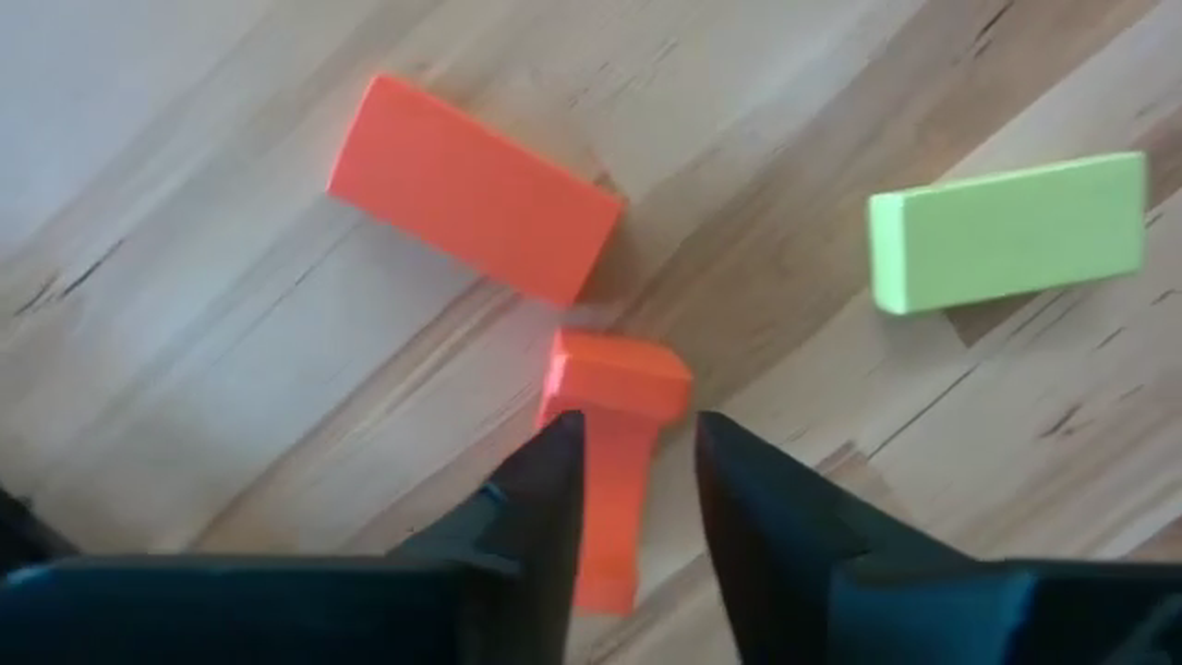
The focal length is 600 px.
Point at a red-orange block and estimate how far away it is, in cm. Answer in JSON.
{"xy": [433, 174], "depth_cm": 13.0}
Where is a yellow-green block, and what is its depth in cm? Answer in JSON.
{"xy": [1031, 229], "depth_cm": 14.1}
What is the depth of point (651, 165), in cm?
14.5
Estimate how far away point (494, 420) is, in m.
0.157
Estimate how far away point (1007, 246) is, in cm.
14.2
